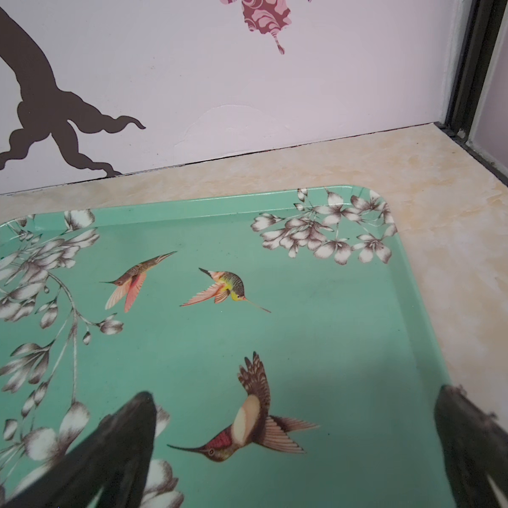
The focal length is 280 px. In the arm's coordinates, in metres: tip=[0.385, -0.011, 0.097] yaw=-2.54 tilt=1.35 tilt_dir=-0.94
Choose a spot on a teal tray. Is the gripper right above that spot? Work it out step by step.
Teal tray: pixel (338, 335)
Spot straight below the gripper: (316, 482)
Error right in the picture ≈ 0.020 m
Error up in the picture ≈ 0.079 m
Picture right, in the arm's axes = (cos(yaw), sin(yaw)) = (cos(-2.54), sin(-2.54)) = (-0.824, -0.566)
Picture up, in the arm's axes = (-sin(yaw), cos(yaw)) = (0.566, -0.824)
Move = error right × picture right + error up × picture up = 0.020 × (-0.824, -0.566) + 0.079 × (0.566, -0.824) = (0.028, -0.076) m
New position = tip + move = (0.385, -0.011) + (0.028, -0.076) = (0.413, -0.087) m
Distance to move = √(0.028² + (-0.076)²) = 0.081 m
Lined up (within 0.02 m)? 0.081 ≥ 0.02, so no
